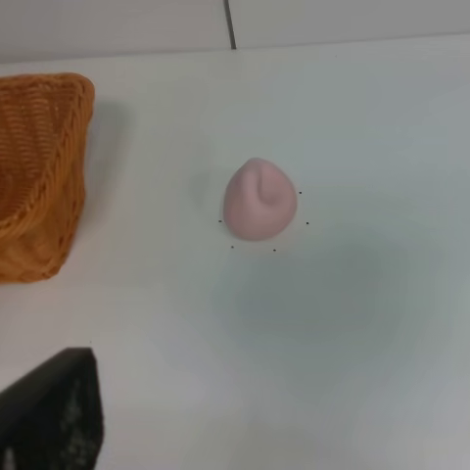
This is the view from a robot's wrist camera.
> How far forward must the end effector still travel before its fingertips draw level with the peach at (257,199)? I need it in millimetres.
~355 mm.
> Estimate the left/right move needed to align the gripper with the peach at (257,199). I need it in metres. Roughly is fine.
0.04 m to the left.
